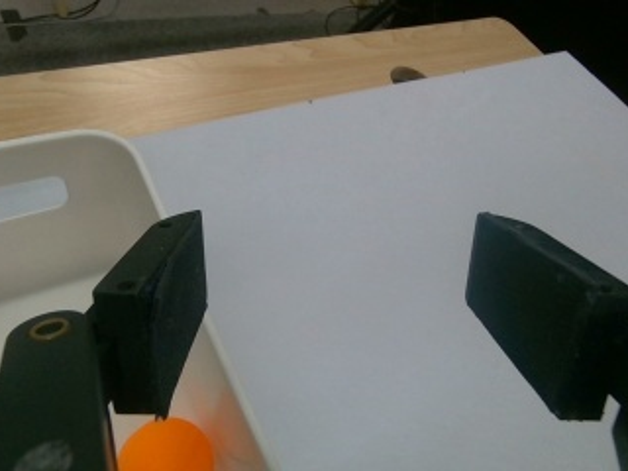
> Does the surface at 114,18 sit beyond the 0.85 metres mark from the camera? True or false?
true
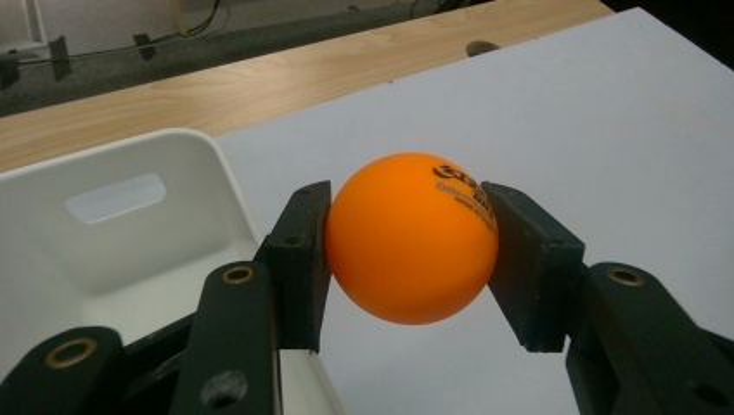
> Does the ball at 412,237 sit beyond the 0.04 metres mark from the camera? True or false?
true
